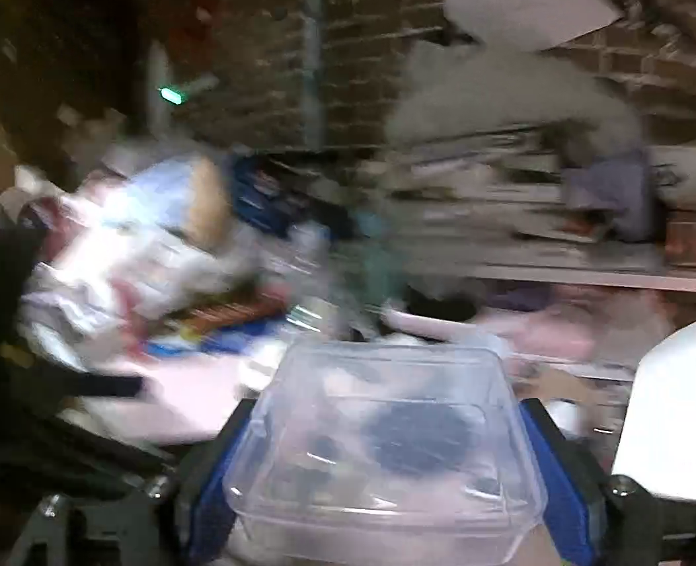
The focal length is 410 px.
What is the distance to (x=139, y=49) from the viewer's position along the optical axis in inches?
51.69

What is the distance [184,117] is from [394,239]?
1106 mm

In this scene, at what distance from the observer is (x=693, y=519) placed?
50mm

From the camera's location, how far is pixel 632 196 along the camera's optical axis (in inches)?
12.78

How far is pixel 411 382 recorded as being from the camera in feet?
0.378

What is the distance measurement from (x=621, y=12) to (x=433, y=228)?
0.526m

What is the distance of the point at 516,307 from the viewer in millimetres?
363

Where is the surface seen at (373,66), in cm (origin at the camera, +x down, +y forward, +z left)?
(-45.4, 76.4, -4.3)

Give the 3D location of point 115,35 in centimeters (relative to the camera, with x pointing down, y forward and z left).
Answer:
(-104.1, 127.1, 101.5)

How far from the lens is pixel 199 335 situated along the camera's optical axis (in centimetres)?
40.7

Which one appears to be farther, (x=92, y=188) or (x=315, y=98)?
(x=315, y=98)

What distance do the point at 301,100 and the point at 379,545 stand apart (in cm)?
97.3

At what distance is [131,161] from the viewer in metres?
0.617

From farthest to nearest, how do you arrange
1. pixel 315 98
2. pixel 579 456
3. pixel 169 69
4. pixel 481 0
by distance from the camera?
pixel 169 69 > pixel 315 98 > pixel 481 0 > pixel 579 456

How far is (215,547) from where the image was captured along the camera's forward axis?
2.91 inches

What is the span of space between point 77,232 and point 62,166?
0.926m

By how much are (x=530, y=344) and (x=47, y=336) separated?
0.554m

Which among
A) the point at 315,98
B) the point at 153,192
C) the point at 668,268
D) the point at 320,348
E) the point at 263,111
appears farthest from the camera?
the point at 263,111

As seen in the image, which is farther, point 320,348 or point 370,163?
point 370,163

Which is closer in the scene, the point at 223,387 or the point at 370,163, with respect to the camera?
the point at 223,387

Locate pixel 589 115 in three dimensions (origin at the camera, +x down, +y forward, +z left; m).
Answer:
(-0.217, 0.414, -0.298)

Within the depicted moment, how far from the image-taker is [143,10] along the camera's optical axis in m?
1.249

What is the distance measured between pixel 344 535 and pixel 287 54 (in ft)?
3.408
